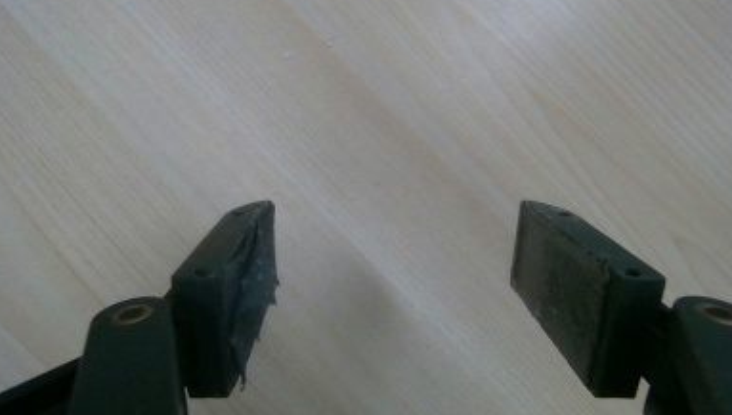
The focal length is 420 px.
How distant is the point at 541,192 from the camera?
17.6 centimetres

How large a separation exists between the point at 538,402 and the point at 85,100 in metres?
0.195

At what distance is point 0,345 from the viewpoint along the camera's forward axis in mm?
119

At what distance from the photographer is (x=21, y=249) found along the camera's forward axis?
0.411 ft

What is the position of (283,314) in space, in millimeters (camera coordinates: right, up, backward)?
(-28, -36, -141)

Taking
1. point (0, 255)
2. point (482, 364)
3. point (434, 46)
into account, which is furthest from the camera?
point (434, 46)

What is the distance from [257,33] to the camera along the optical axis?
0.159 meters

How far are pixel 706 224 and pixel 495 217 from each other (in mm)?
105

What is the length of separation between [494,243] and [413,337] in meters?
0.049

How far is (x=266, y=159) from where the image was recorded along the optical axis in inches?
5.90

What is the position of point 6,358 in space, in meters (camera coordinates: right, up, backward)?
(-0.105, -0.044, -0.119)

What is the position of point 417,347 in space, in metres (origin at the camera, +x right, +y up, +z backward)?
(0.018, -0.050, -0.150)

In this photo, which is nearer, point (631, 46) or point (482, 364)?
point (482, 364)

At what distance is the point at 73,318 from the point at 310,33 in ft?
0.427

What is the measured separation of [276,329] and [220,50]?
10.4 cm

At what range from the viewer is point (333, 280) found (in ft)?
0.483

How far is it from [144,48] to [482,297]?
156 millimetres

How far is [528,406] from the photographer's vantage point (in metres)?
0.156

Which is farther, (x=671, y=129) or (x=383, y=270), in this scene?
(x=671, y=129)

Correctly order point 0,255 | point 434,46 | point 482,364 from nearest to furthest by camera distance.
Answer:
1. point 0,255
2. point 482,364
3. point 434,46

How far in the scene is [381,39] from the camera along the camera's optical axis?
0.567ft

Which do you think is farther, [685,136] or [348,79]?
[685,136]

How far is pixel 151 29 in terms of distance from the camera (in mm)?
149
